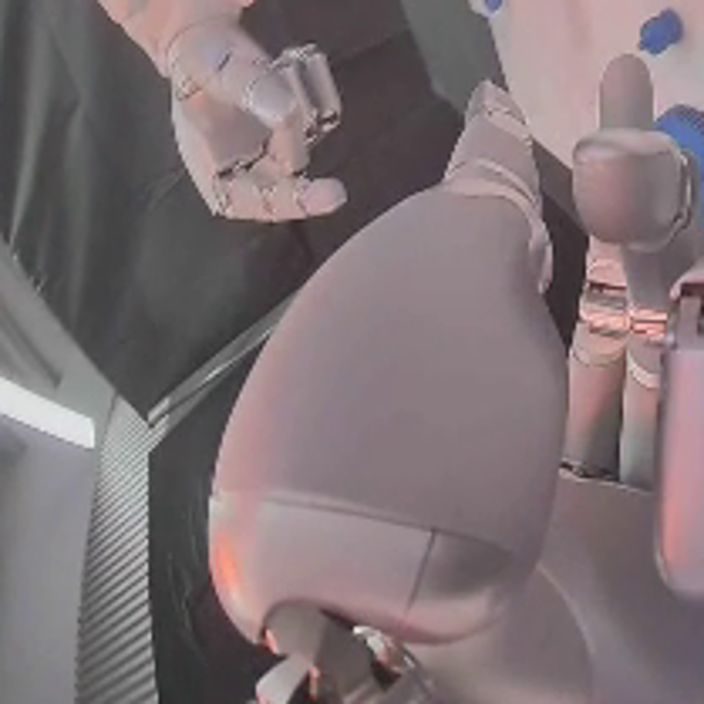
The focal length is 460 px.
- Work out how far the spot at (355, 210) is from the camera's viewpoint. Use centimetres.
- Approximately 128.8 cm.
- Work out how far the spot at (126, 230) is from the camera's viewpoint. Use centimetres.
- Approximately 121.1 cm.
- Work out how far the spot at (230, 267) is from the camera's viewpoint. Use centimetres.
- Approximately 133.9 cm.
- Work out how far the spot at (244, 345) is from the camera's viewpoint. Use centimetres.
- Approximately 144.3 cm.
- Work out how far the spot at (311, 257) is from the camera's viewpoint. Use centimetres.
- Approximately 136.4 cm.
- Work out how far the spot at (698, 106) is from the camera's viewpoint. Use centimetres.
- Approximately 15.6 cm.
